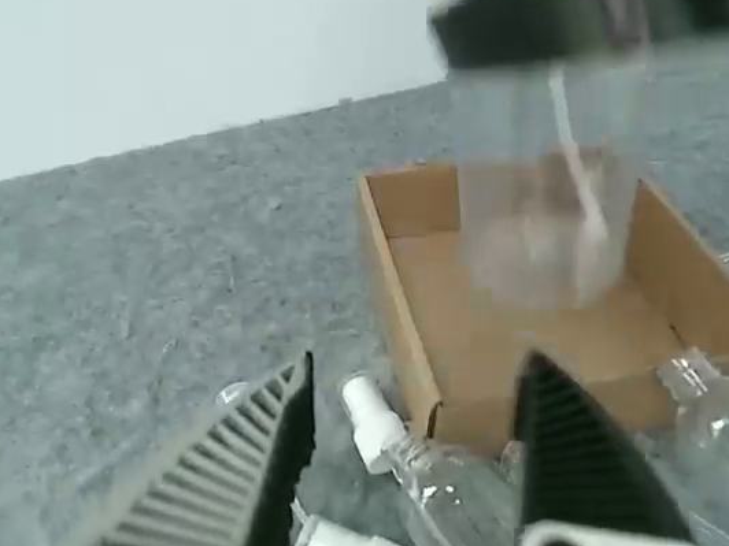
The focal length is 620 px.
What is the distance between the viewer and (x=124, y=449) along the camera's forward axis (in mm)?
264

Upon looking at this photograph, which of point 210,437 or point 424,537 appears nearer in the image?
point 210,437

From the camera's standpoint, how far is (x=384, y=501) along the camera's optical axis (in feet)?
0.79

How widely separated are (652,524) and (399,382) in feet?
0.67

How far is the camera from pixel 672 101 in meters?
0.42

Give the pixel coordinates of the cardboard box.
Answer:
[403,281]

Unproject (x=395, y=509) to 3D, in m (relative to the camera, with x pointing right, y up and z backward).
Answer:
(0.012, -0.091, -0.238)

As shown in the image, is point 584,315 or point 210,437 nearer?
point 210,437

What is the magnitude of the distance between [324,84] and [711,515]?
450mm

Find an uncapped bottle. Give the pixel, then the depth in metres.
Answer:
[713,409], 0.256 metres

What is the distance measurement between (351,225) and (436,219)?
0.07 metres

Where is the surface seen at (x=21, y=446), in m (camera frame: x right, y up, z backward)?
(-0.145, -0.073, -0.266)

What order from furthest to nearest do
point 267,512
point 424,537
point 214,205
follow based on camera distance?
point 214,205 > point 424,537 > point 267,512

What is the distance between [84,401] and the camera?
0.927 feet

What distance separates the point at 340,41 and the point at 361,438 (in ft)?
1.27

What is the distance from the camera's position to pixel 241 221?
1.414ft

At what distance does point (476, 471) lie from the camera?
0.802 ft

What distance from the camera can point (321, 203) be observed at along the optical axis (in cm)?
44.1

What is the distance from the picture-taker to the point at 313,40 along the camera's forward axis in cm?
52.5
